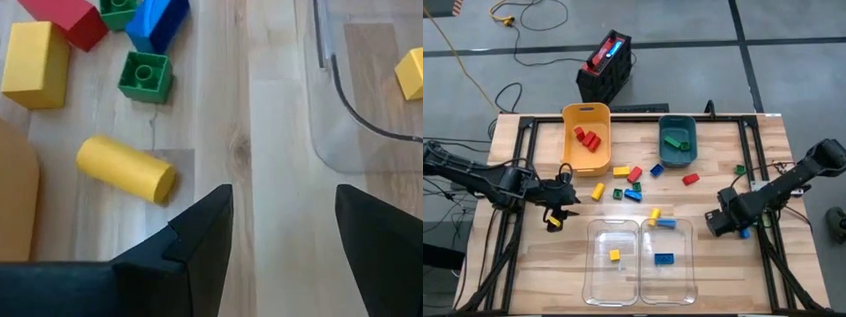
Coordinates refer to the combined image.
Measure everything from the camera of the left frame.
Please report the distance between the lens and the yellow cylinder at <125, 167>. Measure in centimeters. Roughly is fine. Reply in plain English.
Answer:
The yellow cylinder at <125, 167> lies at roughly 22 centimeters from the camera.
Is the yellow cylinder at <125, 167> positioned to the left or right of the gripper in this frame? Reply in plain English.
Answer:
The side of the gripper that the yellow cylinder at <125, 167> is on is the left.
